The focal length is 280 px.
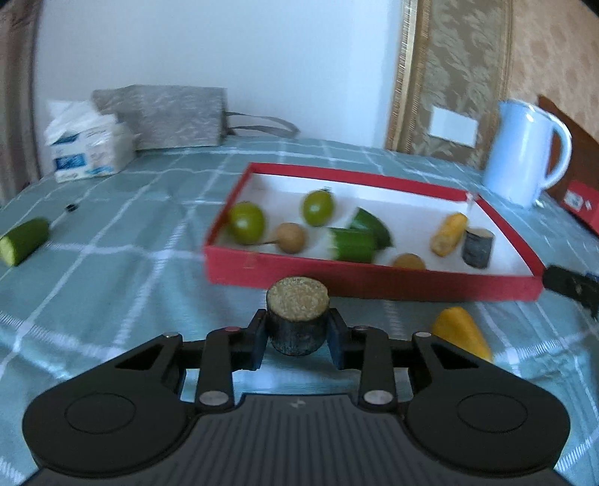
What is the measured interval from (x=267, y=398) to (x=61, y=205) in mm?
395

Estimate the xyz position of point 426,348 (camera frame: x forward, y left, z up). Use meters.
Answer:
(0.083, -0.043, -0.033)

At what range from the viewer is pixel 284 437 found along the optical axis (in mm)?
48

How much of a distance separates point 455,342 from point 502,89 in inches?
36.41

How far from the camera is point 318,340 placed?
139 mm

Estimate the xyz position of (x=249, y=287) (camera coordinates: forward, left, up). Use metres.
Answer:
(0.200, 0.035, -0.027)

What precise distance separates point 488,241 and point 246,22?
0.785m

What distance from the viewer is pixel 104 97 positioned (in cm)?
39.9

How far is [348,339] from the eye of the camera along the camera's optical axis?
104 mm

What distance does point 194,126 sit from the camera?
46.8cm

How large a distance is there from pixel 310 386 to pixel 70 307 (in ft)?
0.584

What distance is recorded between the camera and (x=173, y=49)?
1.963ft

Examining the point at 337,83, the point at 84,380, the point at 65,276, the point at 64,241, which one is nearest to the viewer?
the point at 84,380

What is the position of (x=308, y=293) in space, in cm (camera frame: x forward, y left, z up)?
(14.3, -0.6, -2.3)

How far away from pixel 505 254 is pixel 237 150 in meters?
0.462

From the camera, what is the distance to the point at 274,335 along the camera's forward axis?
0.138m

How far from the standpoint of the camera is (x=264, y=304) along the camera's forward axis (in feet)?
0.619

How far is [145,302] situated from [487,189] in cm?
66.3

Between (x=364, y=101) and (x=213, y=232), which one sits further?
(x=364, y=101)

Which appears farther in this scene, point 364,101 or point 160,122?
point 364,101

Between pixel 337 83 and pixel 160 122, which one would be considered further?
pixel 337 83

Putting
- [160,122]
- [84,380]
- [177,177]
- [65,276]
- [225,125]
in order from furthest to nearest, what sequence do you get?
[225,125] > [160,122] > [177,177] > [65,276] > [84,380]

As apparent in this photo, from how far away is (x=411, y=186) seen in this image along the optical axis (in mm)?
343
